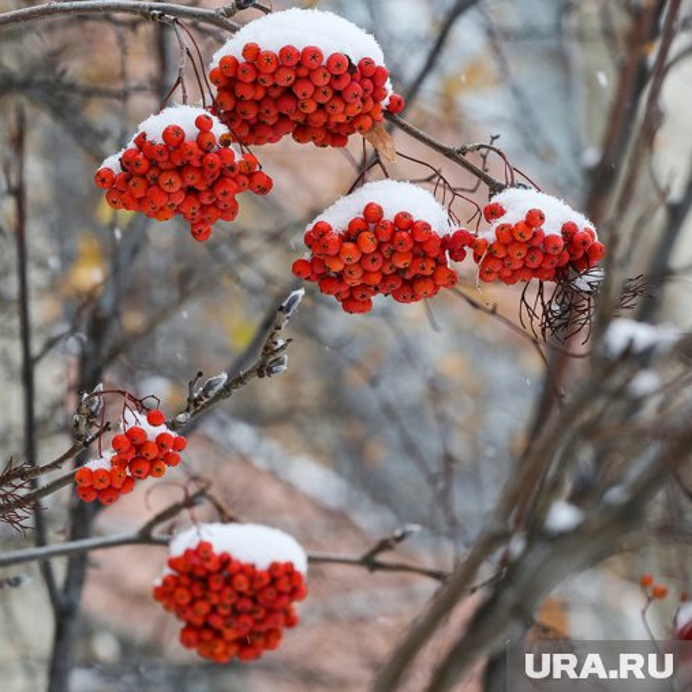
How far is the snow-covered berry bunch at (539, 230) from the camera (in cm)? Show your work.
Endpoints: (472, 249), (605, 249)
True span ~ 7.1 cm
Apparent span = 605 - 472 = 133 px
Focal length ~ 3880 px
Depth = focal length * true span / apparent span = 3880 * 7.1 / 133 = 207.1 cm
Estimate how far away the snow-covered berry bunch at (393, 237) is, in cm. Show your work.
Endpoints: (303, 241), (474, 241)
True span ~ 9.2 cm
Apparent span = 474 - 303 = 171 px
Depth = focal length * true span / apparent span = 3880 * 9.2 / 171 = 208.7 cm
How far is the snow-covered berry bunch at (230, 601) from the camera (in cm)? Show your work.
Endpoints: (152, 592), (307, 592)
True span ~ 9.1 cm
Apparent span = 307 - 152 = 155 px
Depth = focal length * true span / apparent span = 3880 * 9.1 / 155 = 227.8 cm
